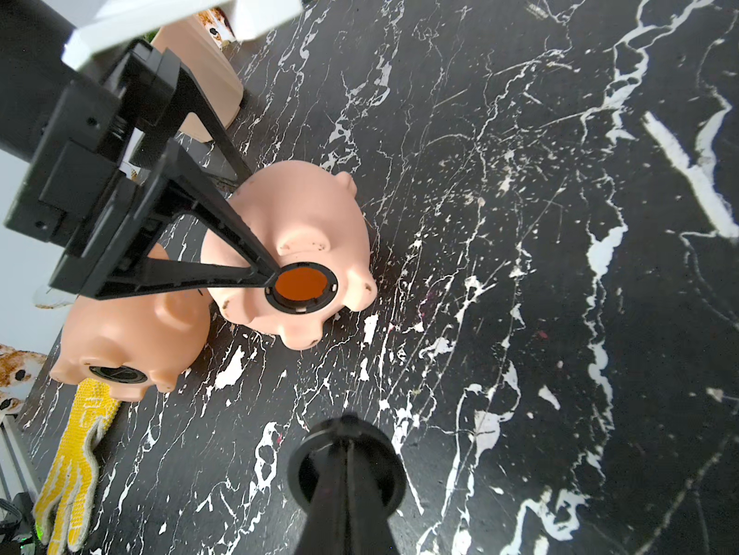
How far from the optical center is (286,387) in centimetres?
24.0

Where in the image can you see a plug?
[308, 473]

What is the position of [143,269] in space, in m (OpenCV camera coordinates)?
(-0.089, -0.003, 0.116)

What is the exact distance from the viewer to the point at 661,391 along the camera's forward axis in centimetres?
14.7

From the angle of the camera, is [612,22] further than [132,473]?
No

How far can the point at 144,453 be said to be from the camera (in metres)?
0.291

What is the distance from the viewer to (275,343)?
26.2 cm

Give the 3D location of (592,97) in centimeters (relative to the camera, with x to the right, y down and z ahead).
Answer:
(14.3, -10.8, 21.1)

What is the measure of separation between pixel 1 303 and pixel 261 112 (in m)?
0.540

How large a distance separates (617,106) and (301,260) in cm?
21.1

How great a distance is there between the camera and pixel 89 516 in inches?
11.53

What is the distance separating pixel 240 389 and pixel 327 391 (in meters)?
0.091

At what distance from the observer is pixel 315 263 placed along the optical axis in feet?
0.563

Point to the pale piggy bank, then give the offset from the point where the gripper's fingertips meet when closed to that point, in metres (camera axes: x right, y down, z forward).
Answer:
[303,216], offset (-0.031, -0.082, 0.072)

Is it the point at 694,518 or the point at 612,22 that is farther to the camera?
the point at 612,22

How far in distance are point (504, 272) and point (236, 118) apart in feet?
1.419

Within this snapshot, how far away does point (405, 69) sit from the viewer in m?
0.306

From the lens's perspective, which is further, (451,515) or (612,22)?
(612,22)

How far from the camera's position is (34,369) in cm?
51.9
